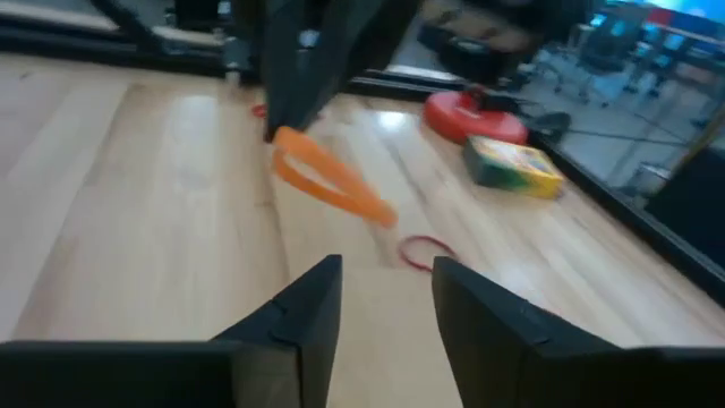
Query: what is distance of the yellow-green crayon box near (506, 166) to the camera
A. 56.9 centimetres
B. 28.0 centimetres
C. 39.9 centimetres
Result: C
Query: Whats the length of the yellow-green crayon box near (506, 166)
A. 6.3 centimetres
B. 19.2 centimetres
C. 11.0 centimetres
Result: C
